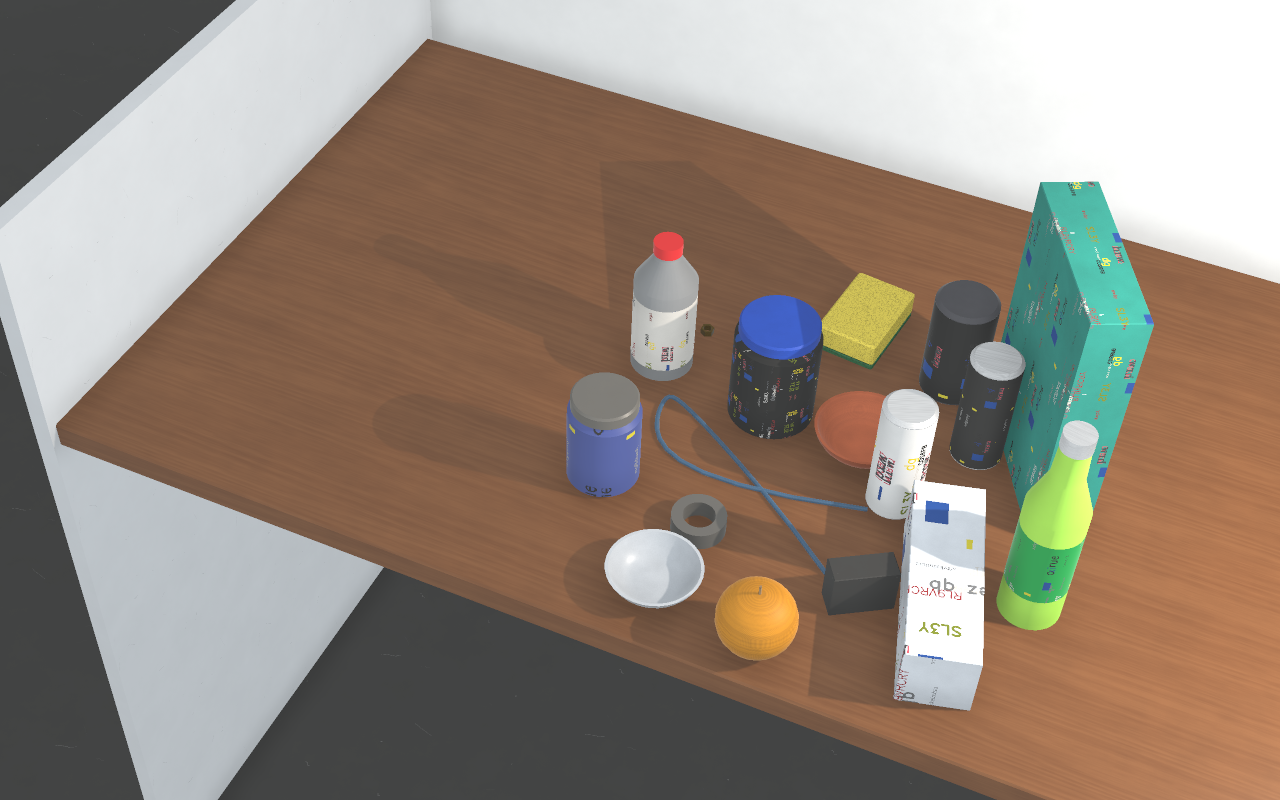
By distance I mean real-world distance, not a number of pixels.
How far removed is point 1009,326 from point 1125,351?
0.23m

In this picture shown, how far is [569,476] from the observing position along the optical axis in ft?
5.67

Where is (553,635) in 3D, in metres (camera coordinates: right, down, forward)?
(-0.129, 0.351, 2.630)

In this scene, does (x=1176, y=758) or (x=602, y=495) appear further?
(x=602, y=495)

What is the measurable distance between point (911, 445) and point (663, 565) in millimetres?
258

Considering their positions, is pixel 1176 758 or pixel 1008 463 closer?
pixel 1176 758

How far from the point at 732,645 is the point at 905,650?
0.15m

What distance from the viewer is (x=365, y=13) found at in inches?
82.79

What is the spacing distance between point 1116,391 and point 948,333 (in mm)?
236

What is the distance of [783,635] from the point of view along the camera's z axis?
5.104ft

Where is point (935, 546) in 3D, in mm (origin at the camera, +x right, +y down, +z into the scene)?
(269, 133, 1608)

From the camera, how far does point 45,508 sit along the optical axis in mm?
2771

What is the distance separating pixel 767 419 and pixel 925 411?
18.7 cm

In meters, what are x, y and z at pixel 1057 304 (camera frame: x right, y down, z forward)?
(0.379, -0.087, 1.602)

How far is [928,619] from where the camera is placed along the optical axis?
5.077 ft

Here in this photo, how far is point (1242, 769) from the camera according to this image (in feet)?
5.02

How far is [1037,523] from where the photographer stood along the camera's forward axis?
60.55 inches

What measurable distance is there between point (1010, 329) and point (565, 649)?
3.524ft

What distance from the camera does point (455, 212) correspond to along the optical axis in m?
2.03

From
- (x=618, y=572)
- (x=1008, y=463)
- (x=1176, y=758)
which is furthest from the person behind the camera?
(x=1008, y=463)

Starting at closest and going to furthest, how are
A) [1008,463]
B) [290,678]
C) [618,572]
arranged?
1. [618,572]
2. [1008,463]
3. [290,678]

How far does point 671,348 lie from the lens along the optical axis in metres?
1.81

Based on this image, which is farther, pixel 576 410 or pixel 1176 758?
pixel 576 410
